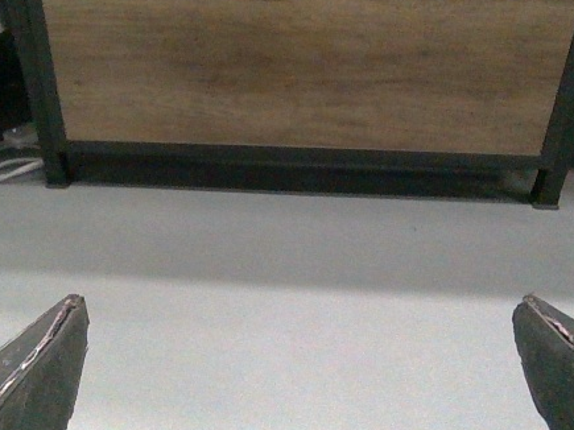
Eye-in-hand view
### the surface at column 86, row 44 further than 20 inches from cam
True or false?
true

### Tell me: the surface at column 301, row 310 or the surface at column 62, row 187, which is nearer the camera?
surface at column 301, row 310

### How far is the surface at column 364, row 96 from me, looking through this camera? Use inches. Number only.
40.1

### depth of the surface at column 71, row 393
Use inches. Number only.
3.6

